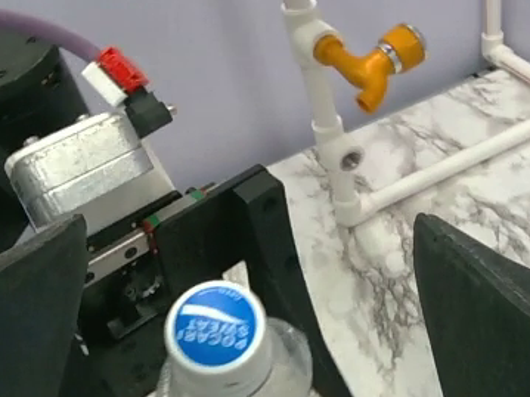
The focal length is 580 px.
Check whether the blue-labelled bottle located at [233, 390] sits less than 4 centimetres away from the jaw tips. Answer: no
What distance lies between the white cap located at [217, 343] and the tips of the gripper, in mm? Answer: 41 millimetres
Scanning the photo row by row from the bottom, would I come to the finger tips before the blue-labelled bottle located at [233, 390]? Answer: no
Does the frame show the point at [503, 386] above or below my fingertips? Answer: below
